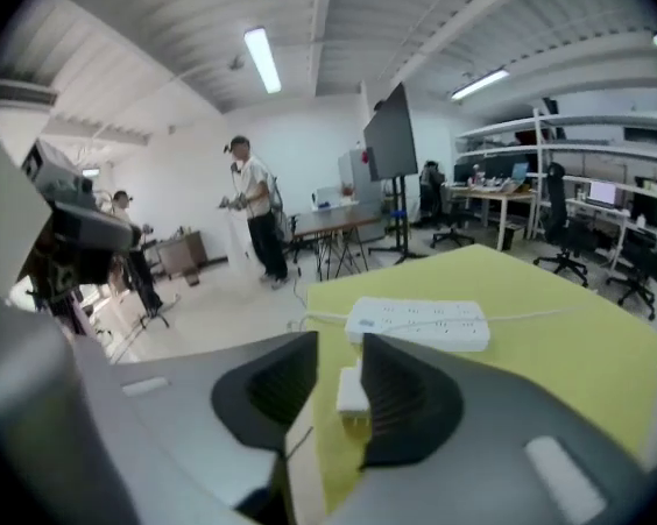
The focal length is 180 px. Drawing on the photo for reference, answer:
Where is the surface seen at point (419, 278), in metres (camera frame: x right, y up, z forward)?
(0.222, -0.043, 0.395)

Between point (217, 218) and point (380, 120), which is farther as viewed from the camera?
point (217, 218)

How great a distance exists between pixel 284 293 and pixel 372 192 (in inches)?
75.93

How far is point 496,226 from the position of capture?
2343mm

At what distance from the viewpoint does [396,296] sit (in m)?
0.358

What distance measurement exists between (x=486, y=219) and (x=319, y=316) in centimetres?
366.6

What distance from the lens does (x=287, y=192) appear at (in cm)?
290.0

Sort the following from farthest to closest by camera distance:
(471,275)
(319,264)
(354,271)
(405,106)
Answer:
(319,264) > (354,271) > (405,106) > (471,275)

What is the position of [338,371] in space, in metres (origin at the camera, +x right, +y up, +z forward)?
(0.012, -0.160, 0.236)

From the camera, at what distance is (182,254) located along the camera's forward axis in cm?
277.3

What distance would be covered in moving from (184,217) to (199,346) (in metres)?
2.747

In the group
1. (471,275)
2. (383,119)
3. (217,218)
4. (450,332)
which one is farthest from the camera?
(217,218)

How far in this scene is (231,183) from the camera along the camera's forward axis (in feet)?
8.967

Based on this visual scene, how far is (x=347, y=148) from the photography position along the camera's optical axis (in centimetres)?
269.4

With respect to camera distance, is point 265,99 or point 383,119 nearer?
point 383,119

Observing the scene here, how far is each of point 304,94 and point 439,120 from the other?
2733 mm

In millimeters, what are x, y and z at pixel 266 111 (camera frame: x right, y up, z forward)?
(-1132, 2570, 2329)

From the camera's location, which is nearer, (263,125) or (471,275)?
(471,275)

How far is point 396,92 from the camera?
91.3 cm

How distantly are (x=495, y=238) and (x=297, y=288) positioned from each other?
2.951 meters

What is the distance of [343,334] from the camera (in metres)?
0.298

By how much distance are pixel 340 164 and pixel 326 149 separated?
0.395 meters

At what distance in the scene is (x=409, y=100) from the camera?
90.75 inches
